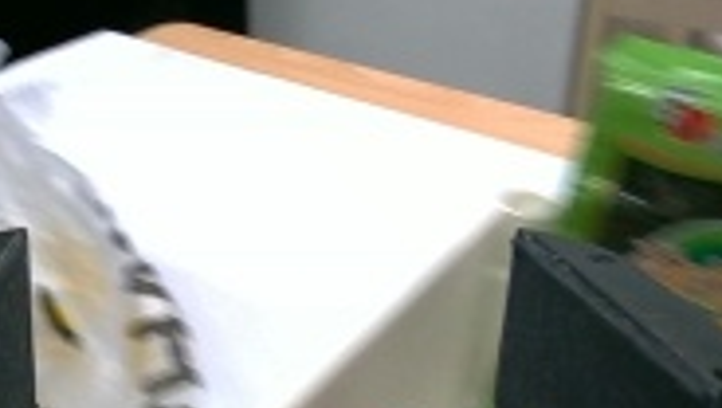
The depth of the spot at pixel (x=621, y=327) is 8.4 cm.
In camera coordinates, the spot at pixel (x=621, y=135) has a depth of 26.9 cm.
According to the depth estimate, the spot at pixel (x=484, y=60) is 161.7 cm from the camera.
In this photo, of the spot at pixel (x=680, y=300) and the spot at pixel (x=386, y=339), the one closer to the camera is the spot at pixel (x=680, y=300).
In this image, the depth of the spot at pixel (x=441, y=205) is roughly 45.1 cm.
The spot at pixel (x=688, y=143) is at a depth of 26.0 cm.
